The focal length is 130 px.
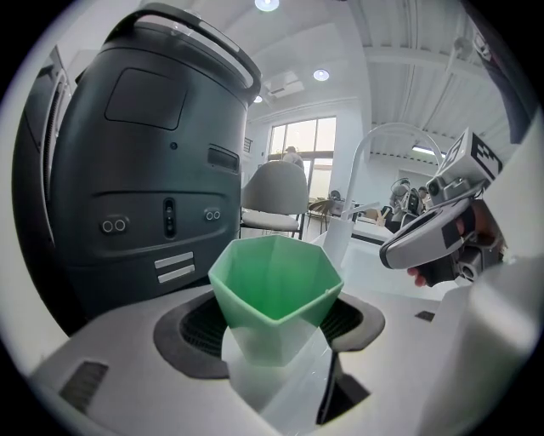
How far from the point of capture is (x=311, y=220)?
3.00m

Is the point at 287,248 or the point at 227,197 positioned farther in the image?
the point at 227,197

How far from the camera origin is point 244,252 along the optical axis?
0.322ft

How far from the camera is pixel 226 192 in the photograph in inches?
14.56

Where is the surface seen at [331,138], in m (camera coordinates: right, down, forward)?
(2.287, -3.095, 4.212)

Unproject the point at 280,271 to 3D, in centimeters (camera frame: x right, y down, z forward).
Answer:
(0.8, 4.5, 10.6)

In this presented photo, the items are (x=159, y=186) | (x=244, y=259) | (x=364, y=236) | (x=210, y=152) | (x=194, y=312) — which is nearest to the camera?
(x=194, y=312)

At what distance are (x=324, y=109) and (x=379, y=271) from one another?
5.98 meters

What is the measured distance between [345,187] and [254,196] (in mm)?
4431

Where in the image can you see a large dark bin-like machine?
[144,170]

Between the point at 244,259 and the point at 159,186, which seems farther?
the point at 159,186

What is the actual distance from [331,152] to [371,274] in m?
5.17

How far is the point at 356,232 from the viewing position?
2.528 feet

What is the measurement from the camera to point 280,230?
0.88 metres

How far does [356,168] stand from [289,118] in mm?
6340

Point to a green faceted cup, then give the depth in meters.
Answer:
(274,289), 0.110 meters

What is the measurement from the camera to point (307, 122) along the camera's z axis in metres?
4.62

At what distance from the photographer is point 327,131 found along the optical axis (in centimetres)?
423.1

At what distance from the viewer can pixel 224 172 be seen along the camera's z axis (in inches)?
13.64
